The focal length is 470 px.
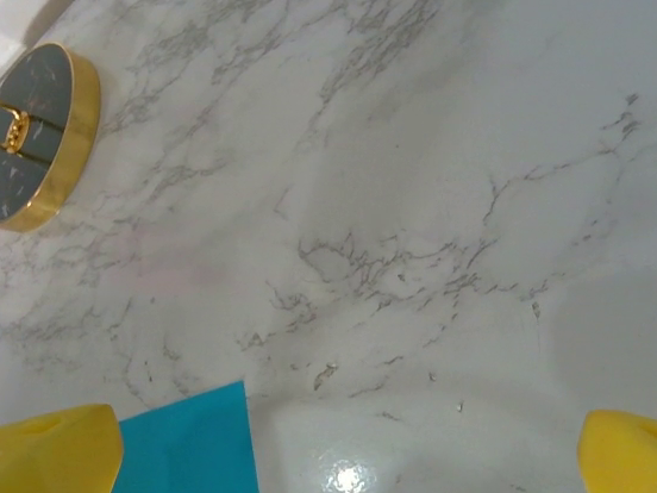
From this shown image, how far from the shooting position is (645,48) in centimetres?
15.9

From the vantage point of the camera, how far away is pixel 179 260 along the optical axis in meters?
0.27

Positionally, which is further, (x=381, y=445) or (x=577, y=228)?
(x=381, y=445)

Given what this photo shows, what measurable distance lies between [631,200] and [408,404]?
4.21 inches

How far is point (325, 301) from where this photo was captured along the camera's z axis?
210 mm

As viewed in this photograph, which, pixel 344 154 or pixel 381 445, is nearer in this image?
pixel 381 445

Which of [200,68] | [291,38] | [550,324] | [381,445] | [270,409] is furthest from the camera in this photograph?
[200,68]

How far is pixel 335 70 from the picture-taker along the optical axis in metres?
0.24

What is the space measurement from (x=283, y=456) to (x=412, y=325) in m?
0.08

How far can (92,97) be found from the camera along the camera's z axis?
0.35m

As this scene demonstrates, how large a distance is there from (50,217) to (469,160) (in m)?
0.32

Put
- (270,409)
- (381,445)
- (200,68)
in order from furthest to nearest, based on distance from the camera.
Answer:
(200,68) → (270,409) → (381,445)

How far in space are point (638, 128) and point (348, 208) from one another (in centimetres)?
11.6

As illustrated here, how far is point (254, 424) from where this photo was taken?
217mm

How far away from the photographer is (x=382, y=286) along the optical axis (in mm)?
196

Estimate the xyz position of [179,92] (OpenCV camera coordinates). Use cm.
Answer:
(-9.6, -10.0, 30.7)

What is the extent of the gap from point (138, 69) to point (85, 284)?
0.16 metres

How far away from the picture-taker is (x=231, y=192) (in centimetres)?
25.9

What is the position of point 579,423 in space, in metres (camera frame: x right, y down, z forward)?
(0.081, 0.057, 0.146)

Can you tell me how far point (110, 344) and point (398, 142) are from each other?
0.21 meters

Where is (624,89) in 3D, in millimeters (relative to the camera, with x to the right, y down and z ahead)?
(104, -55, 160)

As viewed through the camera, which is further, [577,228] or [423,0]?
[423,0]

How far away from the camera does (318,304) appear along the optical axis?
0.21 meters
